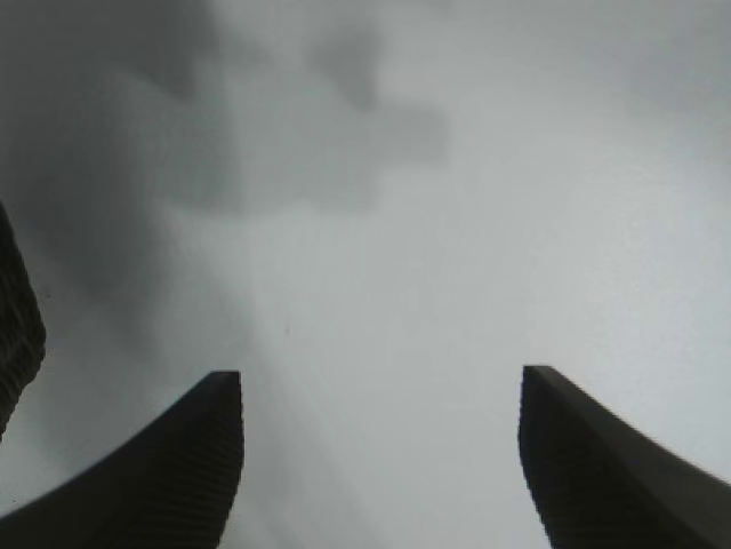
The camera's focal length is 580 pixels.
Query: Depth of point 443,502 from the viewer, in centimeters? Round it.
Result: About 31 cm.
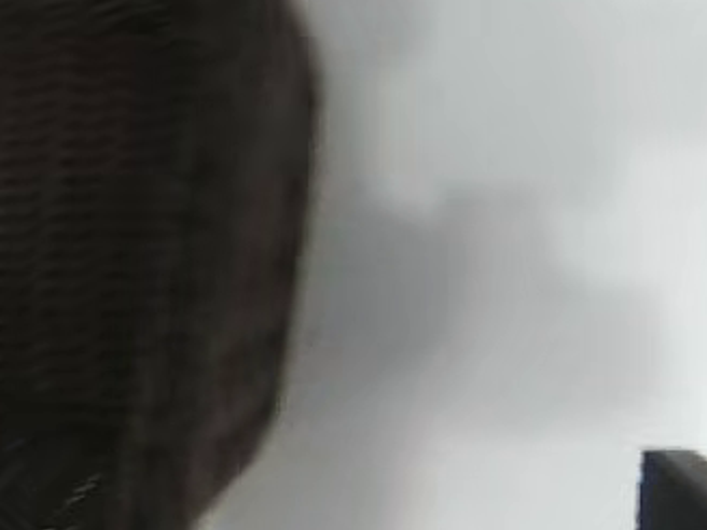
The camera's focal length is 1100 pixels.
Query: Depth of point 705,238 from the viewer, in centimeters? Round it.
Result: About 29 cm.
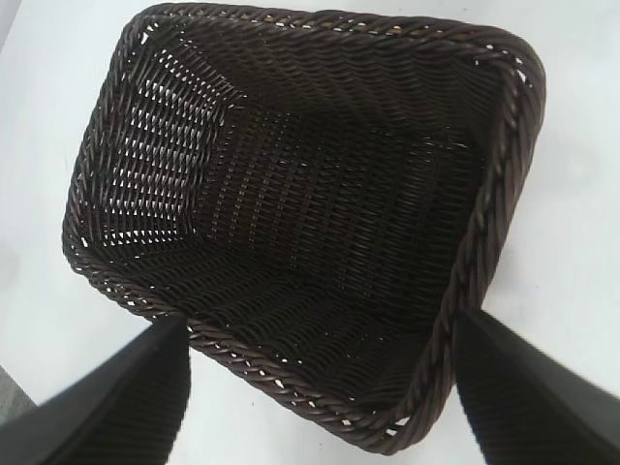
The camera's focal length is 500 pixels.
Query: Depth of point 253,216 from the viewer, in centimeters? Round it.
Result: About 39 cm.
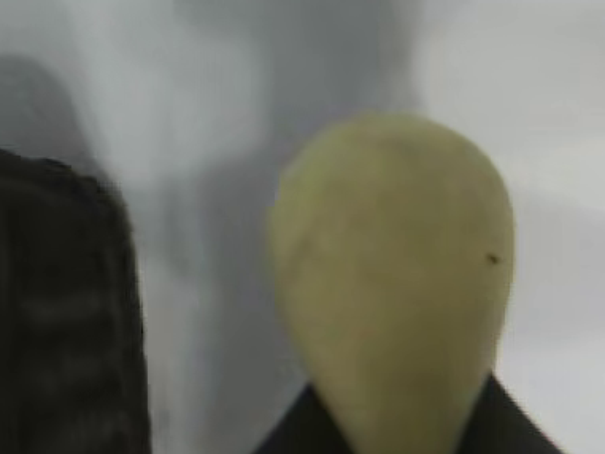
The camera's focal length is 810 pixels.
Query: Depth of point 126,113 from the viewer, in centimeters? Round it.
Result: About 32 cm.
